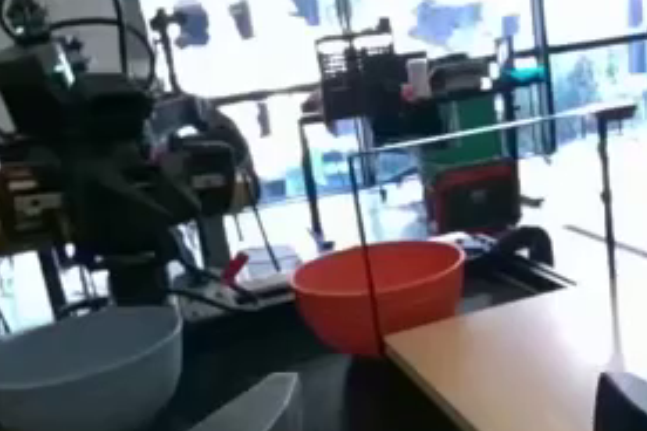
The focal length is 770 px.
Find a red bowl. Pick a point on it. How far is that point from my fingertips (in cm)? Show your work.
Where the fingertips would meet: pixel (468, 419), depth ≈ 10.9 cm
Red bowl: pixel (338, 298), depth ≈ 58.9 cm
Forward = object depth - fingertip depth = 58.9 - 10.9 = 48.0 cm
Right of the fingertips ≈ -5.4 cm
Down from the fingertips ≈ -1.2 cm
Total distance = sqrt(forward^2 + right^2 + down^2) = sqrt(48.0^2 + (-5.4)^2 + (-1.2)^2) = 48.3 cm
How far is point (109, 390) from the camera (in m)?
0.52
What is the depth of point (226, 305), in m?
0.74
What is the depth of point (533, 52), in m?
3.59
